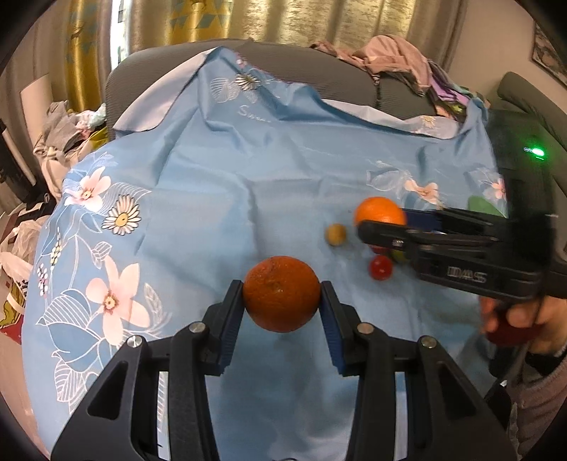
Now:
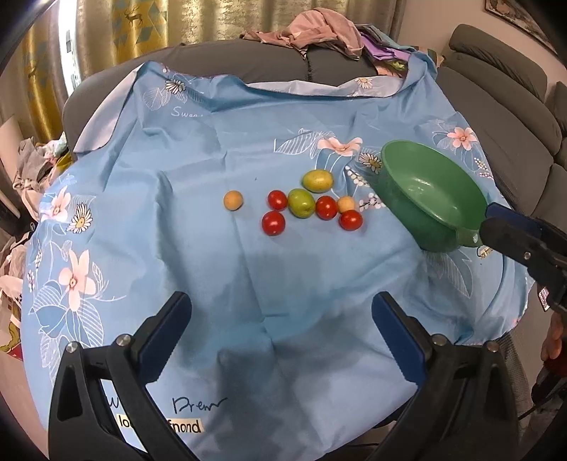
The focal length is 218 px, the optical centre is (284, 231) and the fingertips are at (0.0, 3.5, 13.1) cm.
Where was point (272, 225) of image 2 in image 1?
[380, 269]
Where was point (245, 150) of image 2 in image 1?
[341, 177]
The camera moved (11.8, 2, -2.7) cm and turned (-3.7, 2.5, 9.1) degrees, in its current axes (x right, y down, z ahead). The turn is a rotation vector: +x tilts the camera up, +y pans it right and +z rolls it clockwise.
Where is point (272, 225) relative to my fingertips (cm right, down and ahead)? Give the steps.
In image 1: (380, 269)
Lens distortion: too large to triangulate
Estimated depth: about 25.3 cm
Right of the camera = (x - centre x) * depth / focal length = (272 - 284) * 25.3 / 218 = -1.4 cm
Down from the camera = (y - centre y) * depth / focal length = (225 - 231) * 25.3 / 218 = -0.7 cm
From the fingertips = (right, down, depth) - fingertips = (-1.4, -0.7, 25.3) - (0.0, 3.5, 13.1) = (-1.4, -4.2, 12.2) cm
Between the fingers? no
